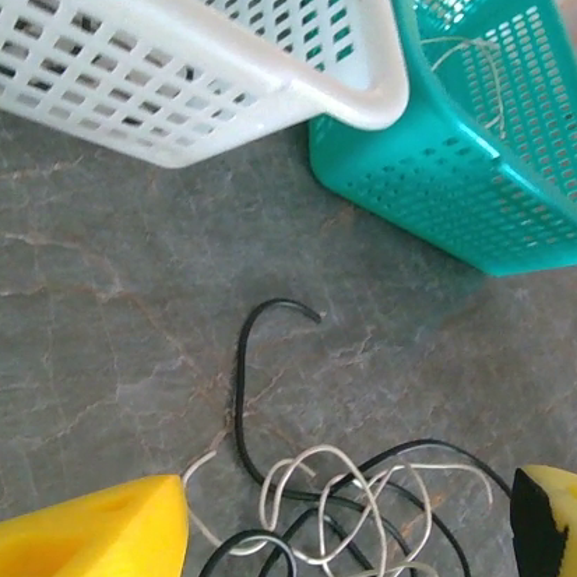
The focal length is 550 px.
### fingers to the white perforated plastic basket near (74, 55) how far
5.9 inches

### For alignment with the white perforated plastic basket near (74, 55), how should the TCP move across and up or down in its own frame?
left: 3.3 inches; up: 2.6 inches

